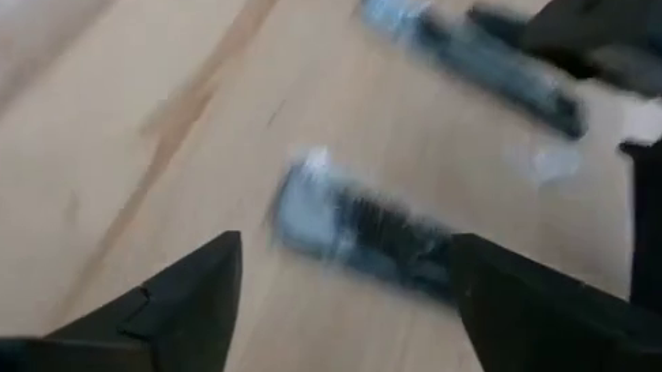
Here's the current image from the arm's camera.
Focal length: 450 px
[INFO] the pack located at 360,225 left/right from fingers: 1.1 centimetres right
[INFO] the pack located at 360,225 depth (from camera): 15.6 centimetres
